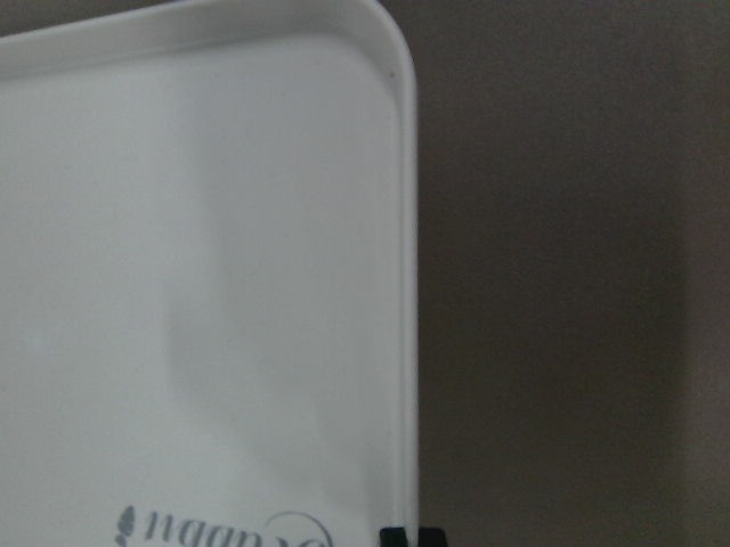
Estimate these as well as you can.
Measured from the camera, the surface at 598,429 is 20cm away.
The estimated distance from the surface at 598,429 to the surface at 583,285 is 5cm.
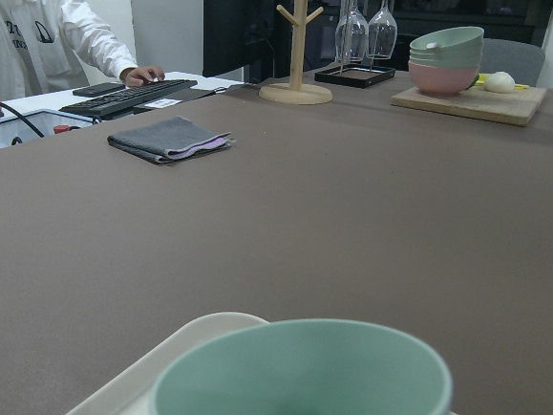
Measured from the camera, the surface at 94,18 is 156cm away.
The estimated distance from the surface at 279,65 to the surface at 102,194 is 80cm.
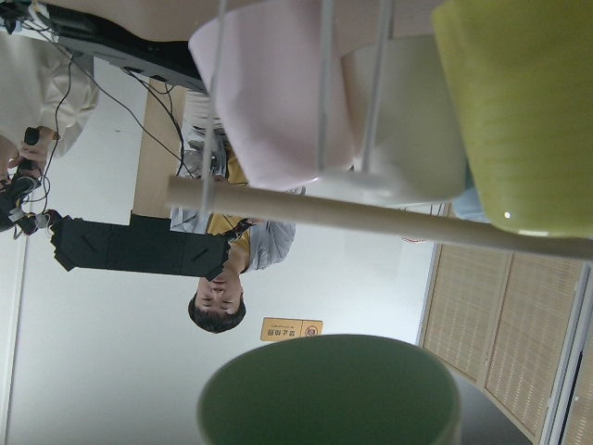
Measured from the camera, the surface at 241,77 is 20cm away.
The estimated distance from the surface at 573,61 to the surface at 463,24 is 4cm.
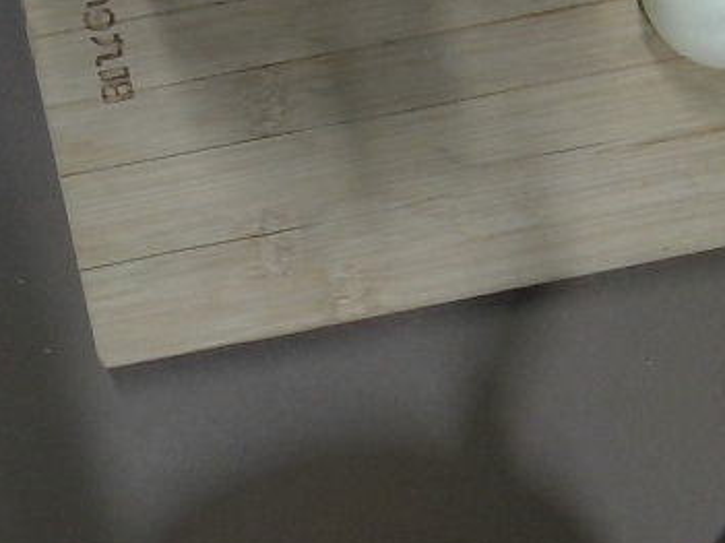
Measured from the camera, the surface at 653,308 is 35cm away.
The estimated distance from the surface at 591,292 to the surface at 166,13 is 17cm.
